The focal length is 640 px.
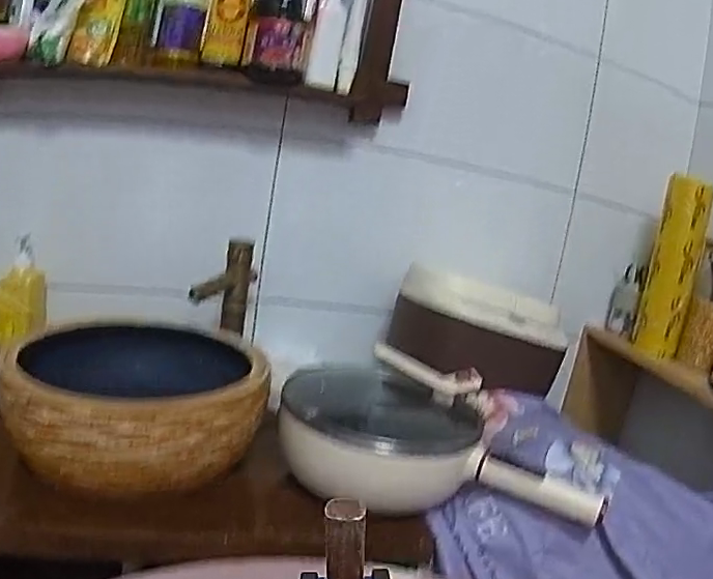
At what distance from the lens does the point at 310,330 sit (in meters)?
1.174

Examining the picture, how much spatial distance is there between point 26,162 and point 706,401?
1221mm

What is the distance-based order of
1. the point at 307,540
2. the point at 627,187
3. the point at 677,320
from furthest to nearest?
1. the point at 627,187
2. the point at 677,320
3. the point at 307,540

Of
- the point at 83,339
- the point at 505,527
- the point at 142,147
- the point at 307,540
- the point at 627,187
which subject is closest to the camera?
the point at 307,540

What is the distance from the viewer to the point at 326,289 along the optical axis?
1165mm

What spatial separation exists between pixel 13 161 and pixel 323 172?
54.3 cm

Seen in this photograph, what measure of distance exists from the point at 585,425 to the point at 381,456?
0.785 m

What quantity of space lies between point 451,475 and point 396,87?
2.164ft

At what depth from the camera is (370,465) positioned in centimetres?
75.0

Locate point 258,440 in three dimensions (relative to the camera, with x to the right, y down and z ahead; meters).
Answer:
(-0.154, 0.235, 0.970)

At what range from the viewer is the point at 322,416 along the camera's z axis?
796 mm

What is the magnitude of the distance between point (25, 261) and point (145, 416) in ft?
1.528

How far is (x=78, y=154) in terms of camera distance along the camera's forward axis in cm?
99.8

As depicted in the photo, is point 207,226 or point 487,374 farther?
point 207,226

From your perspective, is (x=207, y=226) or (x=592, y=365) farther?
(x=592, y=365)

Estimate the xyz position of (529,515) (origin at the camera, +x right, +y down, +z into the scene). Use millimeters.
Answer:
(235, 296, 792)

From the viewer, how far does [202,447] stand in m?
0.732

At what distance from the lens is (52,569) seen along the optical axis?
2.684 feet

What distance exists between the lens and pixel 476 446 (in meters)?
0.809

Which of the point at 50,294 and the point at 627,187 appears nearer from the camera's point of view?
the point at 50,294

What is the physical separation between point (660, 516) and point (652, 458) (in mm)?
524

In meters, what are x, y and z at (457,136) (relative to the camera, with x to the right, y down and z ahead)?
(0.187, -0.293, 1.167)

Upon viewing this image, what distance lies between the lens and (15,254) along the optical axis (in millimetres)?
997
